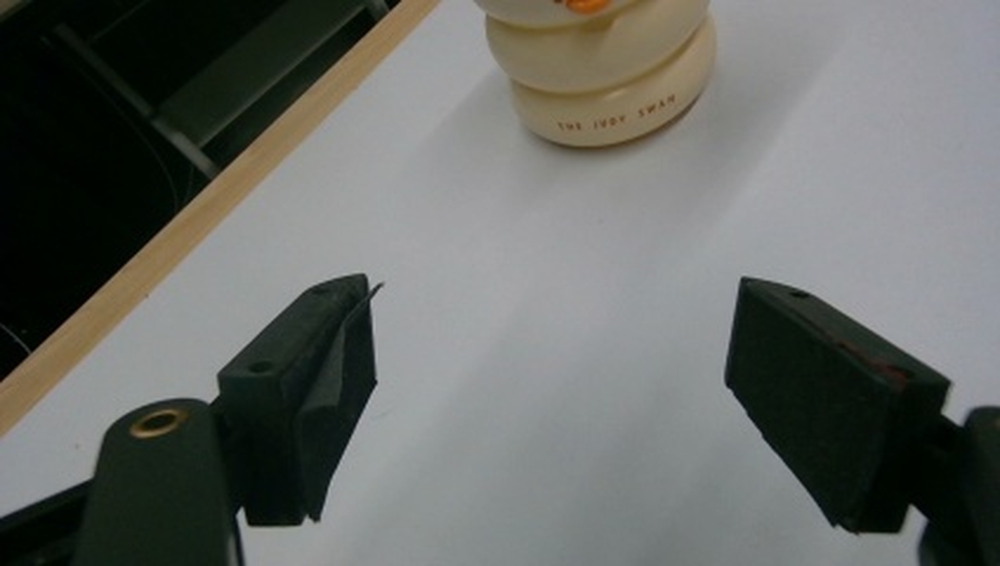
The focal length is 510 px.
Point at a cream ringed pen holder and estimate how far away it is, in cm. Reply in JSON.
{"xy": [604, 62], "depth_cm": 20.7}
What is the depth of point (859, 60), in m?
0.228
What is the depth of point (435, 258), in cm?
25.1
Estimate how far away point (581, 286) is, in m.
0.213
